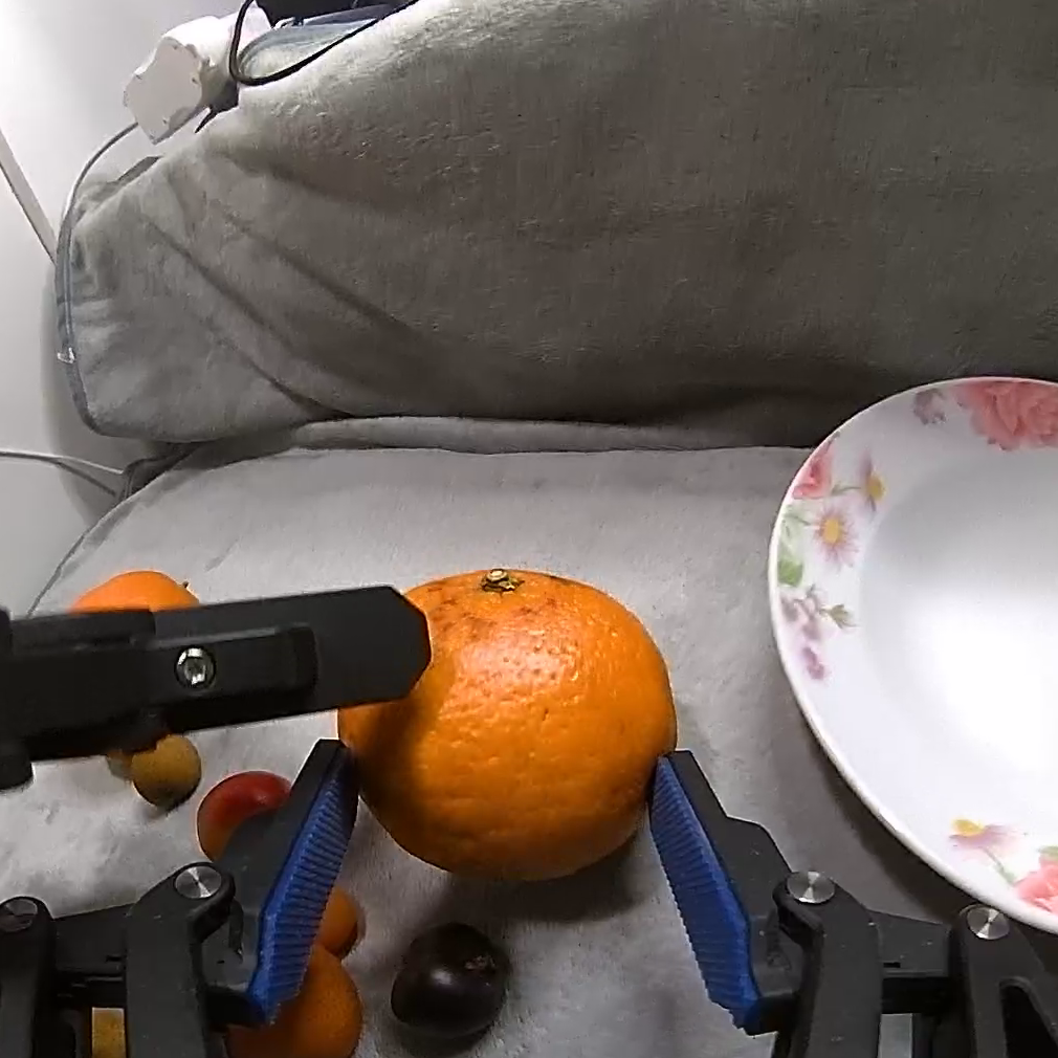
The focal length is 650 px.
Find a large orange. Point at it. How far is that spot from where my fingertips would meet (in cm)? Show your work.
Where the fingertips would meet: pixel (501, 771), depth: about 12.9 cm
Large orange: pixel (535, 725), depth: about 10.7 cm
Forward = object depth - fingertip depth = 10.7 - 12.9 = -2.2 cm
Right of the fingertips: about 0.6 cm
Down from the fingertips: about -1.4 cm
Straight-line distance = sqrt(forward^2 + right^2 + down^2) = sqrt((-2.2)^2 + 0.6^2 + (-1.4)^2) = 2.7 cm
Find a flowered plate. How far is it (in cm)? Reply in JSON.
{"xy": [1013, 550], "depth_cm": 14.4}
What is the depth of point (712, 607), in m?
0.180
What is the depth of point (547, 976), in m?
0.125
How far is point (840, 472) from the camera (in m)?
0.163
